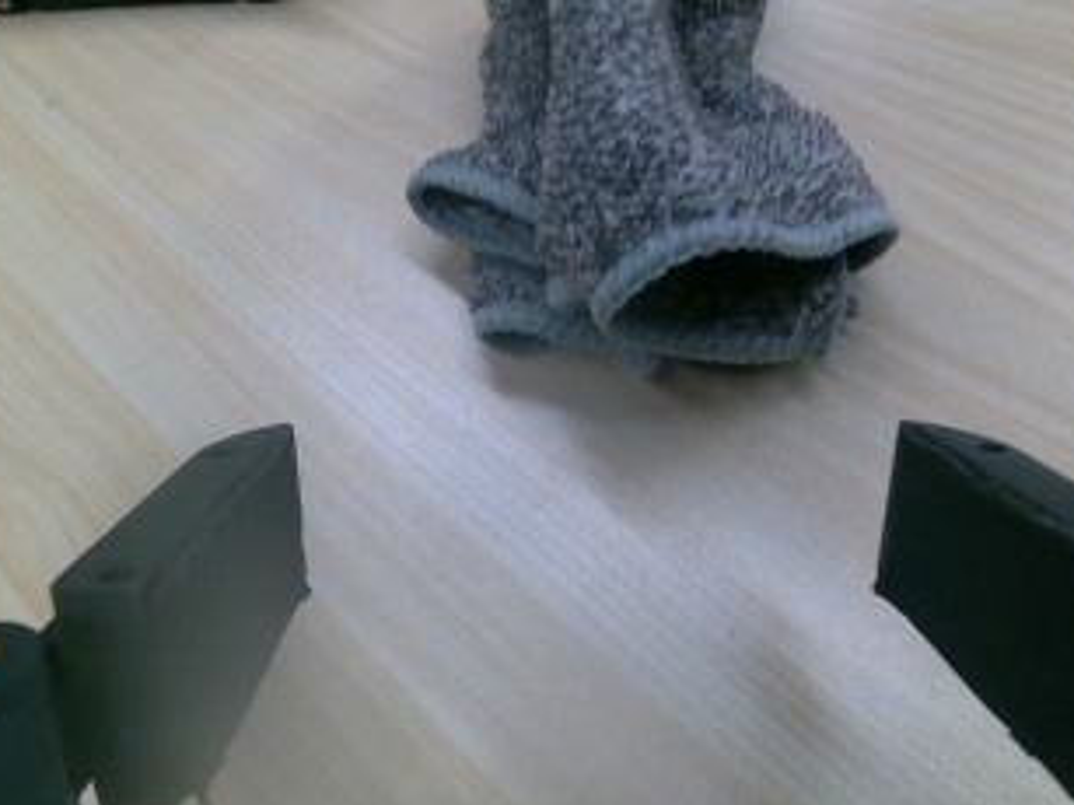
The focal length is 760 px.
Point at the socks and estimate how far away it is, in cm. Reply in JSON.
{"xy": [659, 159], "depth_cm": 11.0}
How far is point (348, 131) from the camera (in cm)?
20.6
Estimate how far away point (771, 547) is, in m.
0.139
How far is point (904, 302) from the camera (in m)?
0.161
